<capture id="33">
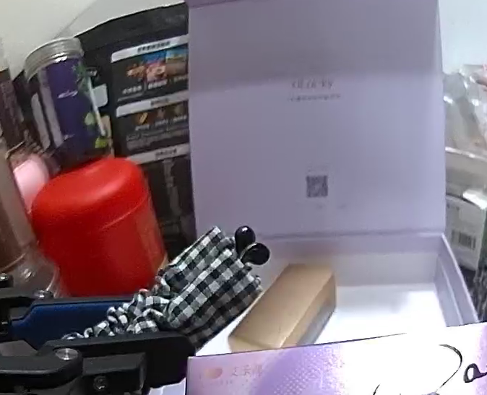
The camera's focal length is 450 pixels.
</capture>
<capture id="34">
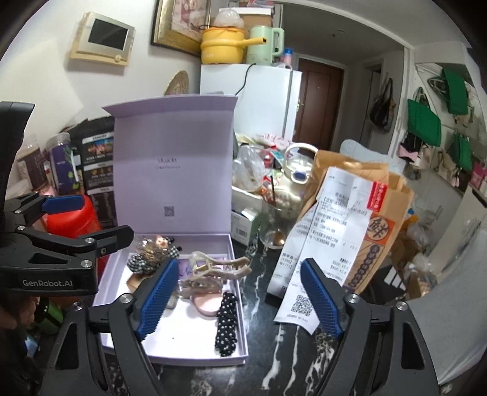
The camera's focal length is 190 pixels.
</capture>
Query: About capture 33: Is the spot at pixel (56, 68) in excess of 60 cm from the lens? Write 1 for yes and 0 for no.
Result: 0
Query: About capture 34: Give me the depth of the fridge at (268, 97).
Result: approximately 78.5 cm
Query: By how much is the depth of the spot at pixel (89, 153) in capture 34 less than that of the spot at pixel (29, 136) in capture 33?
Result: 12.2 cm
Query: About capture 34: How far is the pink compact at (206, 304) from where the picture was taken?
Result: approximately 25.5 cm
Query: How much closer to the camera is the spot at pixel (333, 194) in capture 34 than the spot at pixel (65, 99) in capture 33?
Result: 13.8 cm
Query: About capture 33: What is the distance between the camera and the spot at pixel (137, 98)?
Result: approximately 41.0 cm
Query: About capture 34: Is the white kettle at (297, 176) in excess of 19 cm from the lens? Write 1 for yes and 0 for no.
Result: 1
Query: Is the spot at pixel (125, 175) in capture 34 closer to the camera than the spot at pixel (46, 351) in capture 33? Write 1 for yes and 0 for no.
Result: 0
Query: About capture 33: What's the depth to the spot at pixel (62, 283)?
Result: approximately 30.9 cm
